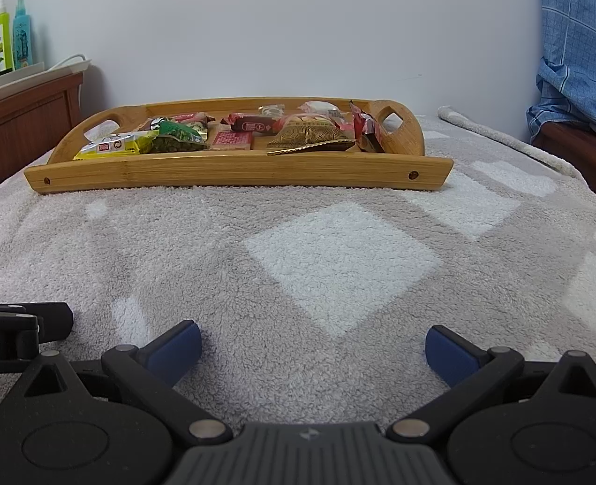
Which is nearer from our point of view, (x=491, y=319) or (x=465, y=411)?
(x=465, y=411)

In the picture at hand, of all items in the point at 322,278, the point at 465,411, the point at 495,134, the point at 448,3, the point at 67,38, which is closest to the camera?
the point at 465,411

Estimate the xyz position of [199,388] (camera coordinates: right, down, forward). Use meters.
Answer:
(-0.041, 0.061, 0.132)

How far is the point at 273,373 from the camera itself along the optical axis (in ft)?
0.46

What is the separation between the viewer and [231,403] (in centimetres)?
12.8

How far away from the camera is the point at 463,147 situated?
390mm

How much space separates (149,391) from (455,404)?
0.07 metres

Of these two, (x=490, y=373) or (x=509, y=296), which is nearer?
(x=490, y=373)

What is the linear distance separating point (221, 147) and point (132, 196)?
9.0 cm

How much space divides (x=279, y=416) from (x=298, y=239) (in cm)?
11.0

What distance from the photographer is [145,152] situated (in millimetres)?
290

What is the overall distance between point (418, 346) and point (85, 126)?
39.6 centimetres

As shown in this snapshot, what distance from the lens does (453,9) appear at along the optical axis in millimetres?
517

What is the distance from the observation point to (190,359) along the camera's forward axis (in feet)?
0.40

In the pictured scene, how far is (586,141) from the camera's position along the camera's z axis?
1.438 feet

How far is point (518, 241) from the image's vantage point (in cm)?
20.9

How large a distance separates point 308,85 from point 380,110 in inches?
11.54

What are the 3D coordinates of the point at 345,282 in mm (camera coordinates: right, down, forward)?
(25, 21, 180)

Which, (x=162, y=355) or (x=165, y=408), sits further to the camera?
(x=162, y=355)

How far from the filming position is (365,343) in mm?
151

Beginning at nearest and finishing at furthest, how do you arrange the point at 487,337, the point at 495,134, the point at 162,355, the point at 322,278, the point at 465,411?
the point at 465,411 → the point at 162,355 → the point at 487,337 → the point at 322,278 → the point at 495,134

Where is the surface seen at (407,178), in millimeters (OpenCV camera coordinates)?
(83, -49, 255)

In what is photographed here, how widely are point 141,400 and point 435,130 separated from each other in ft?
1.63
